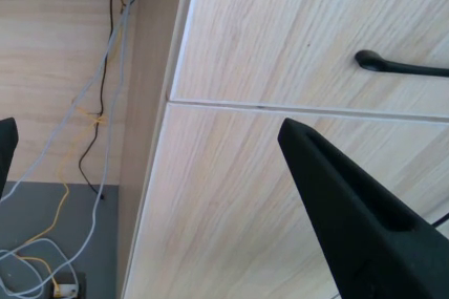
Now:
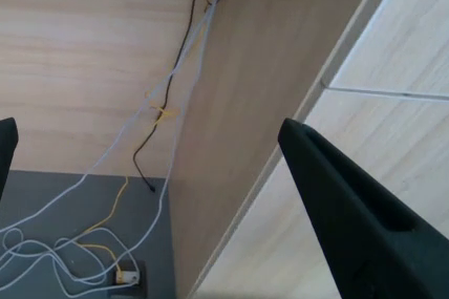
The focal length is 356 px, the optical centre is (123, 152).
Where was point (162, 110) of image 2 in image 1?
[97, 116]
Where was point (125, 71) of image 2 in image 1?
[54, 77]
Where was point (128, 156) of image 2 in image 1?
[72, 163]
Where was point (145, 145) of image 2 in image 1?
[89, 152]
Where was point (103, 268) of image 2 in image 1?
[40, 281]
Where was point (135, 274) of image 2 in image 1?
[74, 287]
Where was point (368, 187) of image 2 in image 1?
on the gripper
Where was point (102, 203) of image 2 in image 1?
[47, 212]
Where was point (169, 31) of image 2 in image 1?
[92, 35]
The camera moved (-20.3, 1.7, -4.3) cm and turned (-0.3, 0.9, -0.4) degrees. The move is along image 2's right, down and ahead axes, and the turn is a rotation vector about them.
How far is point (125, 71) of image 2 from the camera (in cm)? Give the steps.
In image 1: (54, 77)
Lens distortion: small
With the camera's turn undone = (54, 77) rotated by (0.3, -0.9, 0.4) degrees = (49, 74)
Parallax in x = 49 - 125 = -76 px
Pixels from centre = 49 - 123 = -74 px
Depth = (focal length · move right - pixels from centre · move ahead) / parallax = (356 · (-20.3) - (-74) · (-4.3)) / (-76) = (-7226.8 - 318.2) / (-76) = -7545 / (-76) = 99.3 cm
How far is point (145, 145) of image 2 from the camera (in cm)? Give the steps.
In image 1: (89, 152)
Lens distortion: small
With the camera's turn undone = (89, 152) rotated by (0.3, -0.9, 0.4) degrees = (83, 150)
Parallax in x = 83 - 145 = -62 px
Pixels from centre = 83 - 123 = -40 px
Depth = (focal length · move right - pixels from centre · move ahead) / parallax = (356 · (-20.3) - (-40) · (-4.3)) / (-62) = (-7226.8 - 172) / (-62) = -7398.8 / (-62) = 119.3 cm
